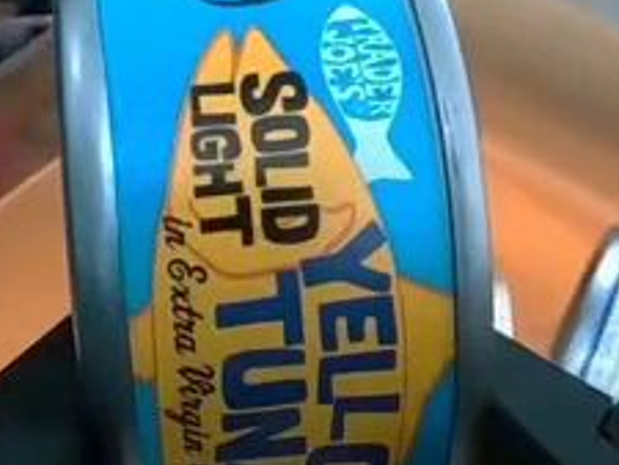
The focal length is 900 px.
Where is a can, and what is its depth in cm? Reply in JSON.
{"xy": [270, 166], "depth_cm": 7.4}
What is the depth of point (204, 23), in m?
0.077
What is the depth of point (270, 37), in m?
0.077
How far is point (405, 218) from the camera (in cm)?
7.4
